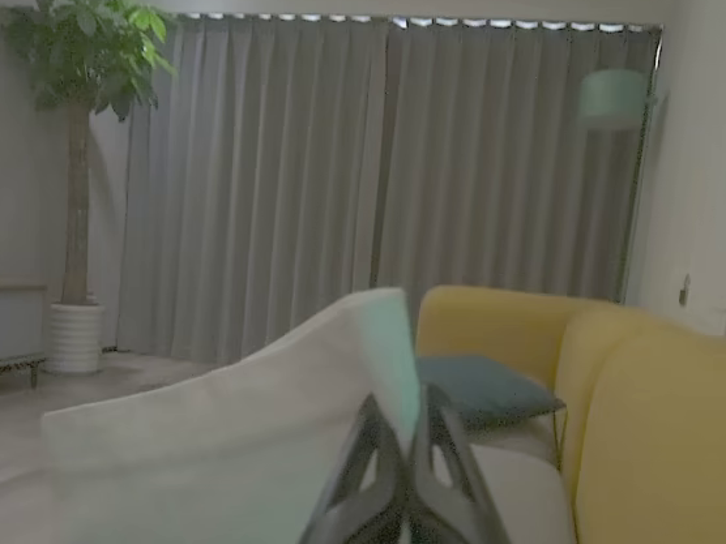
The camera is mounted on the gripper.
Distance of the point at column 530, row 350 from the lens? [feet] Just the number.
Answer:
8.7
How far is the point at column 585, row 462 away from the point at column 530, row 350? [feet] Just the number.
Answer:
4.7
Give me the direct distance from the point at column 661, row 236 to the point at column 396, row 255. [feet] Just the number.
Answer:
5.2
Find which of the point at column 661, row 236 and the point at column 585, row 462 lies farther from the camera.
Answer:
point at column 661, row 236
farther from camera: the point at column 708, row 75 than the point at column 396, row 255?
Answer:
no
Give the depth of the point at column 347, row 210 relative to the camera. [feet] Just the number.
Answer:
12.6
